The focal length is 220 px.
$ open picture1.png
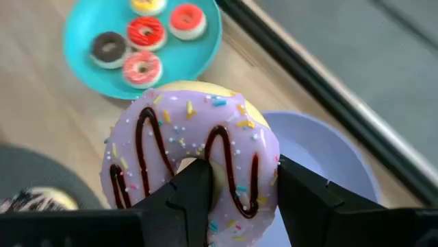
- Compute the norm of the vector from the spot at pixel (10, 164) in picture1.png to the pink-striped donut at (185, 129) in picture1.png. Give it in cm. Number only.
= 28.8
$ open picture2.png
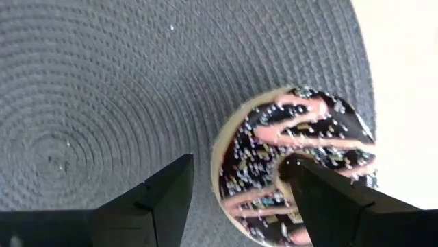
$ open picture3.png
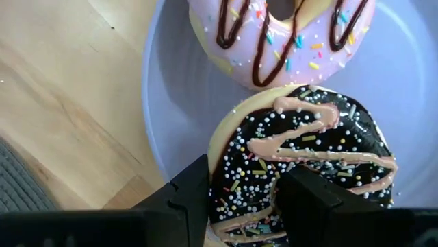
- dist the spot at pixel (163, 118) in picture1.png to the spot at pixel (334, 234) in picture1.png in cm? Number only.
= 7.6
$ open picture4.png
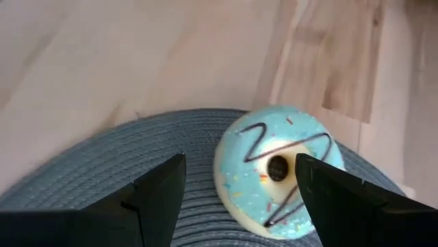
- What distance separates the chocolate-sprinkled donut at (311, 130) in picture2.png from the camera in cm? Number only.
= 9.7
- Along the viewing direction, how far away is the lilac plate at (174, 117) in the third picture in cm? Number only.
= 12.4
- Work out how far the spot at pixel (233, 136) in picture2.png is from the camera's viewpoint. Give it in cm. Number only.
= 9.9
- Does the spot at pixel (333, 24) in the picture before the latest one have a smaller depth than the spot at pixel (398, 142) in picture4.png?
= Yes
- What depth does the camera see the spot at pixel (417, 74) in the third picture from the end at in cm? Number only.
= 13.8
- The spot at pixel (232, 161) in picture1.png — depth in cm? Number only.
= 9.5
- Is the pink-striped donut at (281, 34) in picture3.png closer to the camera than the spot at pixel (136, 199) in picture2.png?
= No
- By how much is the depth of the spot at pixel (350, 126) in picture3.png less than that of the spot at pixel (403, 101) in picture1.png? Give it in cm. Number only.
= 82.8
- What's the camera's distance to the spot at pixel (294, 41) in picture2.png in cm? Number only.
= 13.0
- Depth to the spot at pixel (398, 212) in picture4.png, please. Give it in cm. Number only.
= 5.3
